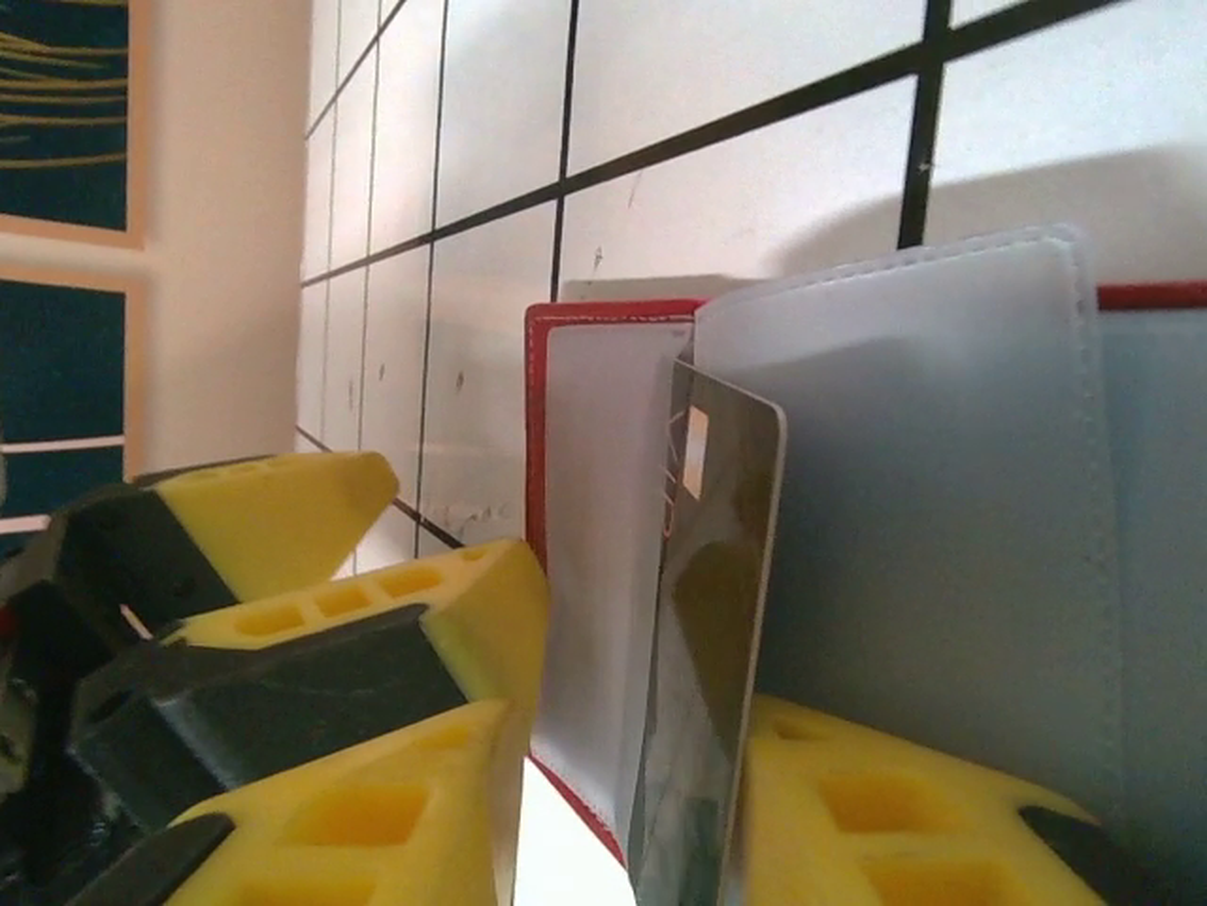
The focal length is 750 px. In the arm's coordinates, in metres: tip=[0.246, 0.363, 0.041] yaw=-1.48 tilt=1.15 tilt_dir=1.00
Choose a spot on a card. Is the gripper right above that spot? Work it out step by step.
Card: pixel (717, 569)
Where the gripper would land: (683, 726)
Error right in the picture ≈ 0.008 m
Error up in the picture ≈ 0.020 m
Picture right, in the arm's axes = (cos(yaw), sin(yaw)) = (cos(-1.48), sin(-1.48)) = (0.091, -0.996)
Picture up, in the arm's axes = (-sin(yaw), cos(yaw)) = (0.996, 0.091)
Move = error right * picture right + error up * picture up = 0.008 * (0.091, -0.996) + 0.020 * (0.996, 0.091) = (0.021, -0.006) m
Goal = tip + move = (0.246, 0.363) + (0.021, -0.006) = (0.267, 0.357) m
Distance to move = sqrt(0.021^2 + (-0.006)^2) = 0.022 m
Lined up (within 0.02 m)? 0.022 >= 0.02, so no
